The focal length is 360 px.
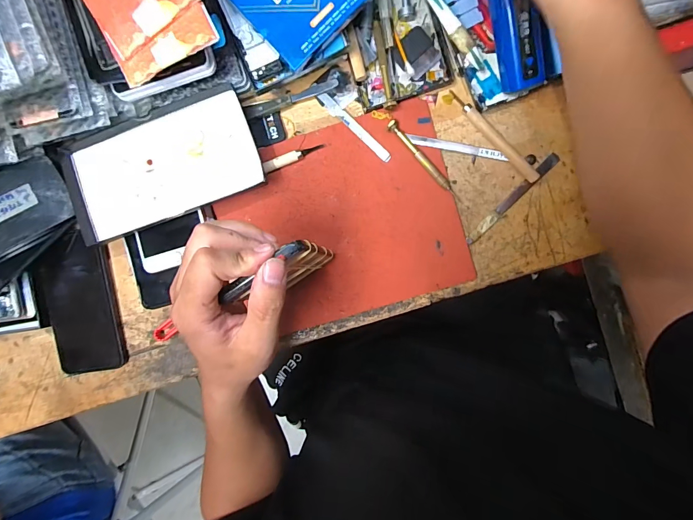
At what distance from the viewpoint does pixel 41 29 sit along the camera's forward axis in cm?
27.7

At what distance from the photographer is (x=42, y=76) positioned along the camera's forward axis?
0.917 ft

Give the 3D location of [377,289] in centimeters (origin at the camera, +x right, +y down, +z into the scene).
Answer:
(3.4, 3.2, 39.7)

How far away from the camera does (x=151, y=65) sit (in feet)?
0.968

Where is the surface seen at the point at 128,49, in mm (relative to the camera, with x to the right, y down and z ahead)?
(-177, -172, 291)

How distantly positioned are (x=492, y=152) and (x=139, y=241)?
38.5 centimetres

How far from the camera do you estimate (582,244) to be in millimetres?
383

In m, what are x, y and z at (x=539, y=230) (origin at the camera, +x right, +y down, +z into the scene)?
(0.209, -0.032, 0.387)

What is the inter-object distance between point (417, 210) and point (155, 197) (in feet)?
0.904

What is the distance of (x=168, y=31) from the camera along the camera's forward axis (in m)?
0.290

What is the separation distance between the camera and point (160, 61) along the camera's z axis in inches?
11.64

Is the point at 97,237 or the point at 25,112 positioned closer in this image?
the point at 25,112

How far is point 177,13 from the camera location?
0.937ft

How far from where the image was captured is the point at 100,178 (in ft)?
1.234

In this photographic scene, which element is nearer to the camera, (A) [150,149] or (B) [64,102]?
(B) [64,102]

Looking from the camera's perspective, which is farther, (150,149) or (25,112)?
(150,149)

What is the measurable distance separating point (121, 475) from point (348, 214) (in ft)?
2.460

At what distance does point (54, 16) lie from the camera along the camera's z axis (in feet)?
1.009

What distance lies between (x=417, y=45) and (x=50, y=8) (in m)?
0.333

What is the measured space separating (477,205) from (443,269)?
0.078 meters

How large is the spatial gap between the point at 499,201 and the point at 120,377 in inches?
18.59
